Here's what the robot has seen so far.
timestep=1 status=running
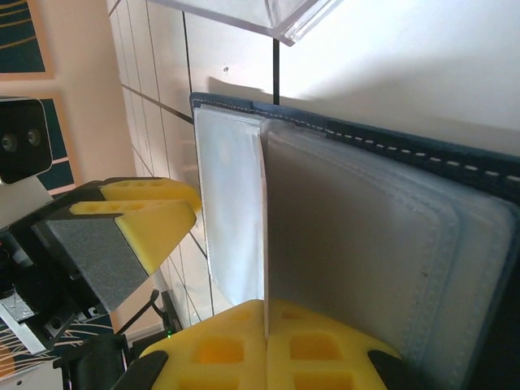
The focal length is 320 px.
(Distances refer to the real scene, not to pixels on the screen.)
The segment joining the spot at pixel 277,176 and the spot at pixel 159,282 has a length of 572 millimeters.
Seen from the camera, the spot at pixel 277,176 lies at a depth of 99 millimeters.
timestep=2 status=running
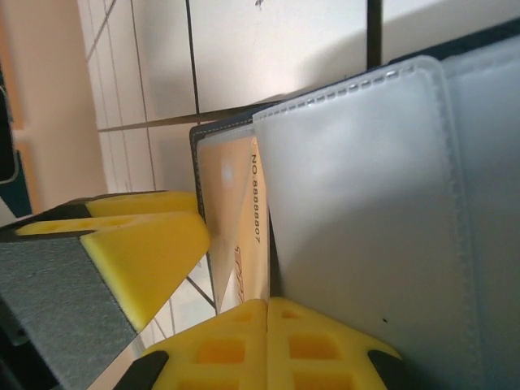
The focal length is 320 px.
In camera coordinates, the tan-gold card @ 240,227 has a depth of 111 millimeters.
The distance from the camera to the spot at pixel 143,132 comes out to 247 millimeters.
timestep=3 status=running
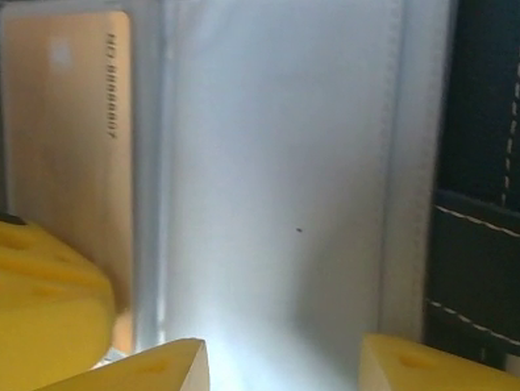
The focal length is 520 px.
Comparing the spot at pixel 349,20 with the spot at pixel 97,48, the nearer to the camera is the spot at pixel 349,20.
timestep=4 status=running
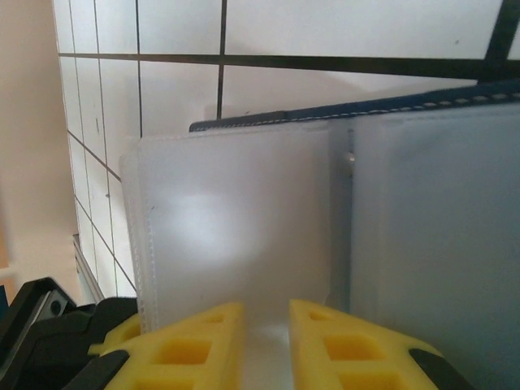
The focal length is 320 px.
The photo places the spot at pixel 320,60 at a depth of 95 millimeters.
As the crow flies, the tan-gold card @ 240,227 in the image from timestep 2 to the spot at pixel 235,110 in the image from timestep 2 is 45 millimeters.
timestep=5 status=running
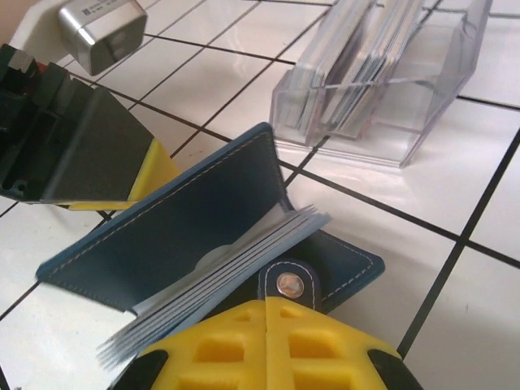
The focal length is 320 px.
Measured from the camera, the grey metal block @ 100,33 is 169 millimeters away.
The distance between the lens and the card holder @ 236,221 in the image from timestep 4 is 93 millimeters.
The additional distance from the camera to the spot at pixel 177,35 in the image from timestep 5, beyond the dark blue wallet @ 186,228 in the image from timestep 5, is 255 millimeters.
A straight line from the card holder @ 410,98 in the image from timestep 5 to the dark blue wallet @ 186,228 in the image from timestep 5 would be 178 millimeters long.
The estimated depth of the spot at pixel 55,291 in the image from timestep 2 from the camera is 97 millimeters.
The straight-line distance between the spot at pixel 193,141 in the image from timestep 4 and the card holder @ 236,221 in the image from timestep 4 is 25 millimeters.
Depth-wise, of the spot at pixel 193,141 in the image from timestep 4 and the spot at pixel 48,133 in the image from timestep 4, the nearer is the spot at pixel 193,141 in the image from timestep 4.
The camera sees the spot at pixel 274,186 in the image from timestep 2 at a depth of 92 millimeters.
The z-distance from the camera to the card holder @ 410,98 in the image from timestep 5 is 220 millimeters.
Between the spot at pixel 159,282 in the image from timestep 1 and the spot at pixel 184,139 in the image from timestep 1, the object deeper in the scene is the spot at pixel 159,282 in the image from timestep 1.
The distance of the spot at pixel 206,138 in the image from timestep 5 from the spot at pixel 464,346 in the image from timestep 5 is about 208 millimeters.
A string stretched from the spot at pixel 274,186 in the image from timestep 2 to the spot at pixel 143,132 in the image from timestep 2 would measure 187 millimeters.
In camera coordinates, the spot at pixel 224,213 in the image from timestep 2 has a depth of 120 millimeters.
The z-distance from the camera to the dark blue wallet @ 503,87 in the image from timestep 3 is 84 millimeters.
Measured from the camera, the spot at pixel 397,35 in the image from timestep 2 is 62 millimeters away.
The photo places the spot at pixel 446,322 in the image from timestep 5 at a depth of 136 millimeters.
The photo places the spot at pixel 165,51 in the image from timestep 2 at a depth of 175 millimeters.
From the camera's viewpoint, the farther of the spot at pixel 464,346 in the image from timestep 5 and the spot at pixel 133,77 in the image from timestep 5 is the spot at pixel 133,77 in the image from timestep 5.
